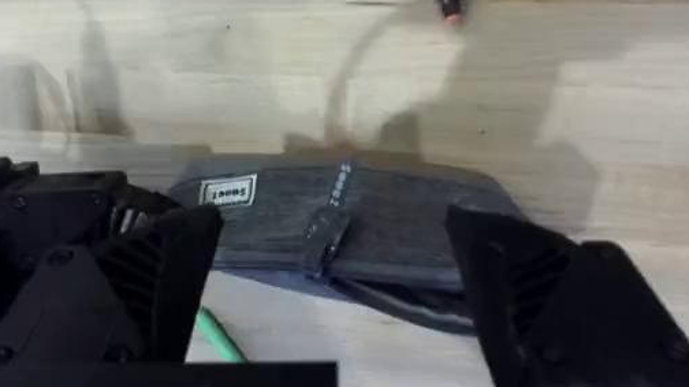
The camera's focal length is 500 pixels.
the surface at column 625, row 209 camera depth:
30.3 centimetres
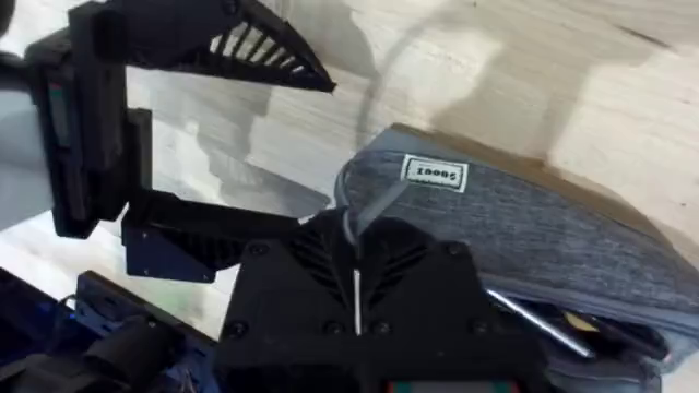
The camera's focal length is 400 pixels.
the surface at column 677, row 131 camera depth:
23.0 centimetres
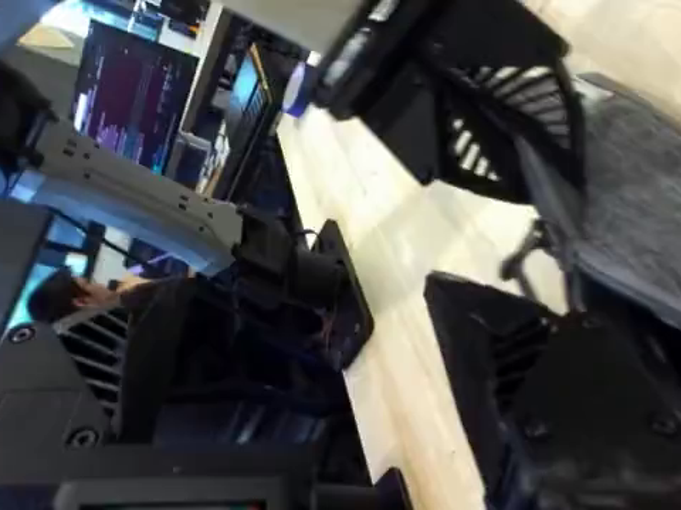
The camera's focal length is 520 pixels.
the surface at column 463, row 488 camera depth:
36.3 centimetres
